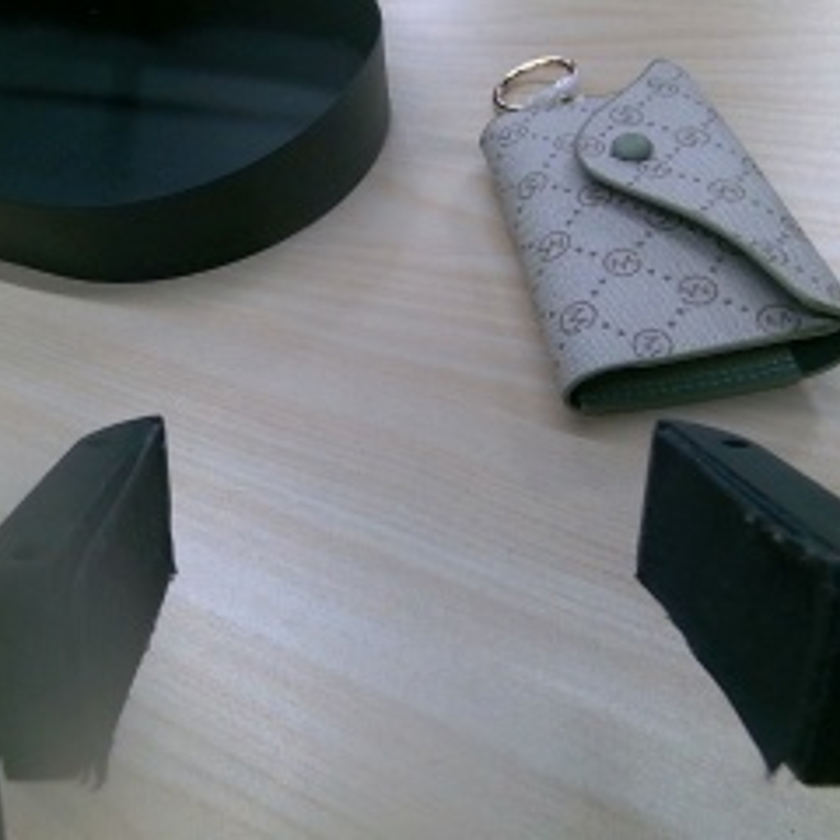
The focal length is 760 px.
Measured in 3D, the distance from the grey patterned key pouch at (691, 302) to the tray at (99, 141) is 22.0 centimeters.
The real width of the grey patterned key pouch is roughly 6.1 centimeters.
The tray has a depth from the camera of 28.6 centimeters.
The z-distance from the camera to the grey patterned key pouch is 17.2 centimeters.
